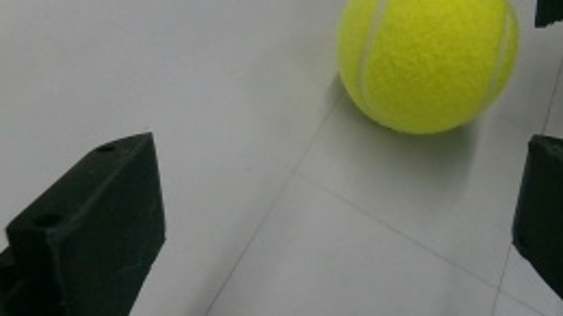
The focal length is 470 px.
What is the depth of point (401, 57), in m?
0.16
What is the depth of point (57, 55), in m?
0.18
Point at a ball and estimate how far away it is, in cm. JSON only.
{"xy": [429, 42], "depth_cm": 15.4}
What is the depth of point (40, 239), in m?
0.07
